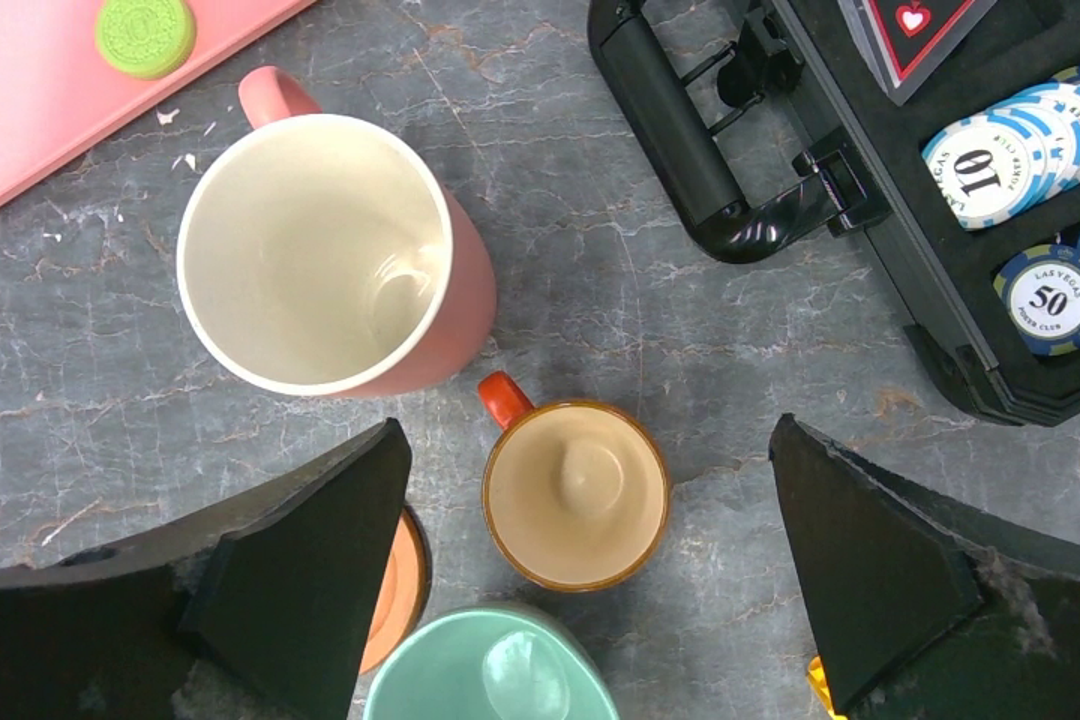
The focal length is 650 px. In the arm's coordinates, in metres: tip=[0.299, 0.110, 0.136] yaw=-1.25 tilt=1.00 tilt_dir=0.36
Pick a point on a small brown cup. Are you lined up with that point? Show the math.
Small brown cup: at (575, 492)
Spot straight below the gripper: (607, 434)
Offset right in the image ≈ -0.015 m
Offset up in the image ≈ -0.024 m
Image right, in the arm's axes = (cos(yaw), sin(yaw)) = (cos(-1.25), sin(-1.25)) = (0.315, -0.949)
Image up, in the arm's axes = (-sin(yaw), cos(yaw)) = (0.949, 0.315)
Move = offset right · image right + offset up · image up = -0.015 · (0.315, -0.949) + (-0.024) · (0.949, 0.315) = (-0.028, 0.007) m
New position = tip + move = (0.299, 0.110) + (-0.028, 0.007) = (0.271, 0.117) m
Distance to move = √((-0.028)² + 0.007²) = 0.029 m
Lined up (within 0.02 m)? 0.029 ≥ 0.02, so no
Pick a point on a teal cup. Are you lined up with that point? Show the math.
Teal cup: at (489, 666)
Spot straight below the gripper: (607, 434)
Offset right in the image ≈ -0.051 m
Offset up in the image ≈ -0.097 m
Image right, in the arm's axes = (cos(yaw), sin(yaw)) = (cos(-1.25), sin(-1.25)) = (0.315, -0.949)
Image up, in the arm's axes = (-sin(yaw), cos(yaw)) = (0.949, 0.315)
Move = offset right · image right + offset up · image up = -0.051 · (0.315, -0.949) + (-0.097) · (0.949, 0.315) = (-0.108, 0.018) m
New position = tip + move = (0.299, 0.110) + (-0.108, 0.018) = (0.191, 0.128) m
Distance to move = √((-0.108)² + 0.018²) = 0.109 m
Lined up (within 0.02 m)? 0.109 ≥ 0.02, so no
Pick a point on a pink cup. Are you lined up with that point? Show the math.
Pink cup: at (323, 255)
Spot straight below the gripper: (607, 434)
Offset right in the image ≈ -0.105 m
Offset up in the image ≈ 0.065 m
Image right, in the arm's axes = (cos(yaw), sin(yaw)) = (cos(-1.25), sin(-1.25)) = (0.315, -0.949)
Image up, in the arm's axes = (-sin(yaw), cos(yaw)) = (0.949, 0.315)
Move = offset right · image right + offset up · image up = -0.105 · (0.315, -0.949) + 0.065 · (0.949, 0.315) = (0.029, 0.120) m
New position = tip + move = (0.299, 0.110) + (0.029, 0.120) = (0.328, 0.230) m
Distance to move = √(0.029² + 0.120²) = 0.123 m
Lined up (within 0.02 m)? 0.123 ≥ 0.02, so no
